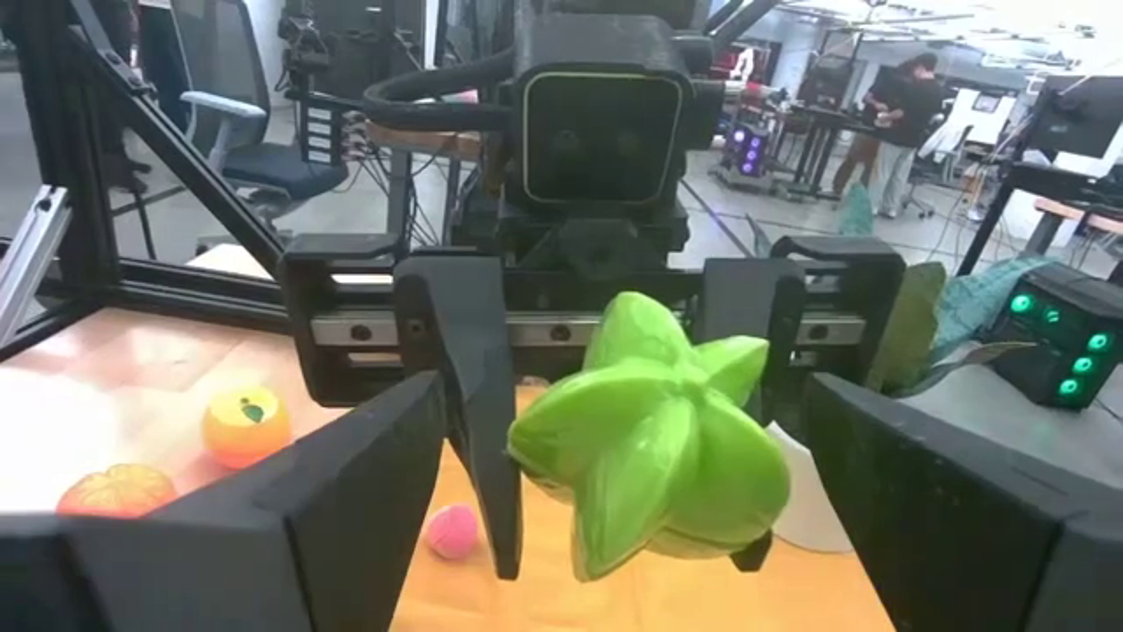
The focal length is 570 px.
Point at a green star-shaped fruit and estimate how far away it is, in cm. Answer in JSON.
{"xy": [637, 441], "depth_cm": 9.5}
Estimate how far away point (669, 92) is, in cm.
15.3
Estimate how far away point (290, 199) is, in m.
2.024
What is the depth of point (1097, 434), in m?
2.463
